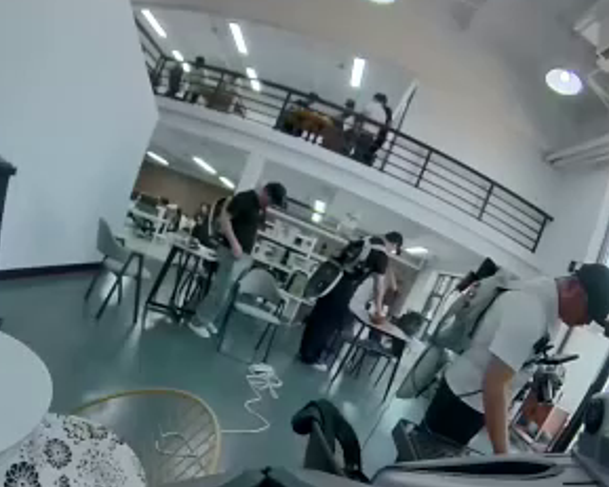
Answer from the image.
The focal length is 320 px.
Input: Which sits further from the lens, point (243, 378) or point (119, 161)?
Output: My answer is point (119, 161).
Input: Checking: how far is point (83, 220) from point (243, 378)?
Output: Around 2.48 m.
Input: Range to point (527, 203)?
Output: 5.44 m.
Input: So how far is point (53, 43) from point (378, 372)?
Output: Somewhere around 5.03 m.
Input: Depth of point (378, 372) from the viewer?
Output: The camera is 4.13 m from point (378, 372).
